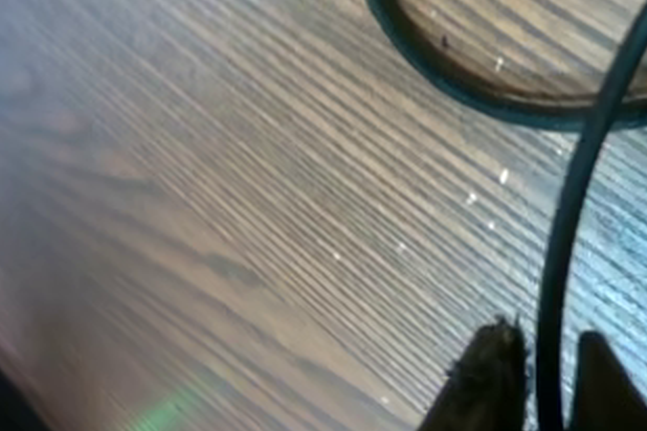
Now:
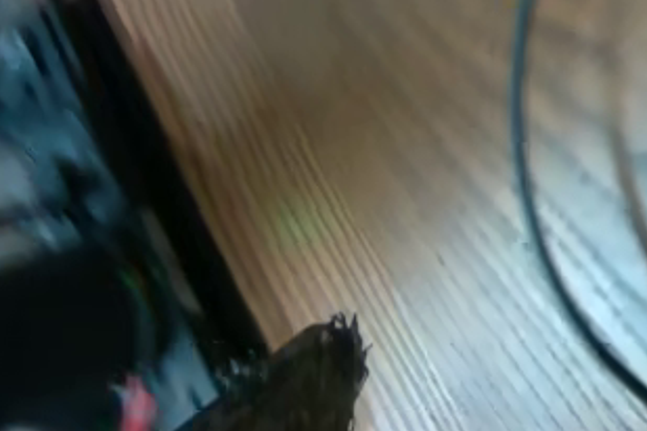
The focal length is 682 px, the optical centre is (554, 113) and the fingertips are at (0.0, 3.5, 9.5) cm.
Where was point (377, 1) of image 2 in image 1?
[45, 213]
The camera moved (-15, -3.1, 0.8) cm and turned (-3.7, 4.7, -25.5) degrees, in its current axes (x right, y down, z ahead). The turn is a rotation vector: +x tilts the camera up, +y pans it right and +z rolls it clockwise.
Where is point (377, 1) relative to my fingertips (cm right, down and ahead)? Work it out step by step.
In image 1: (45, 213)
Lens distortion: small
With the camera's turn undone = (45, 213) rotated by (3.7, -4.7, 25.5) degrees = (-31, -82)
Parallax in x = -31 − 377 = -408 px
Pixels from centre = -31 − 554 = -585 px
Depth = (focal length × move right − pixels from centre × move ahead) / parallax = (682 × (-15) − (-585) × 0.8) / (-408) = (-10230 − (-468)) / (-408) = -9762 / (-408) = 23.9 cm
Right of the camera = (x − centre x) × depth / focal length = (377 − 554) × 23.9 / 682 = -6.2 cm
Down from the camera = (y − centre y) × depth / focal length = (1 − 113) × 23.9 / 682 = -3.9 cm
From the fingertips = (right, down, depth) − fingertips = (-6.2, -3.9, 23.9) − (0.0, 3.5, 9.5) = (-6.2, -7.4, 14.4) cm
Would the fingertips close on that exact spot? no
